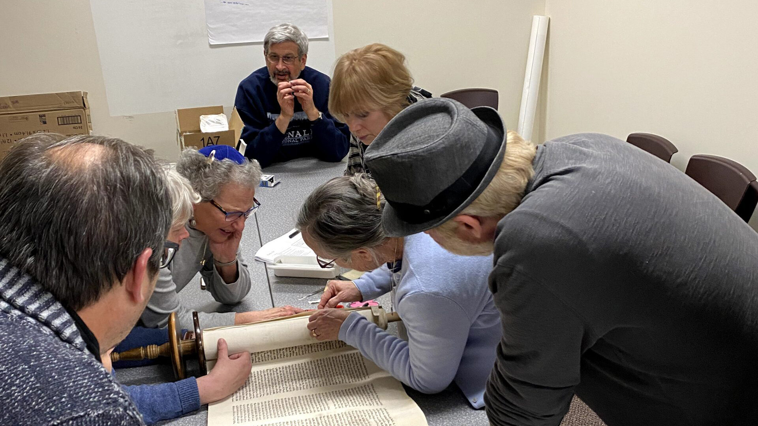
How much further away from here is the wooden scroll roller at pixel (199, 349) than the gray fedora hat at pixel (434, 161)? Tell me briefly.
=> Estimated 0.42 m.
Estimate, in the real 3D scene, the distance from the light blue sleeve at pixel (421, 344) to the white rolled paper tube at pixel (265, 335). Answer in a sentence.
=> I get 0.44 m.
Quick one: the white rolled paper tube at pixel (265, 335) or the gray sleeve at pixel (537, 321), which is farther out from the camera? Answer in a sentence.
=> It would be the white rolled paper tube.
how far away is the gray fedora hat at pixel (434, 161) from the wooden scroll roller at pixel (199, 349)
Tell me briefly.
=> approx 0.81 m
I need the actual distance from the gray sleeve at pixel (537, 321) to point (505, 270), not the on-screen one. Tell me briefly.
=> Straight line: 0.11 m.
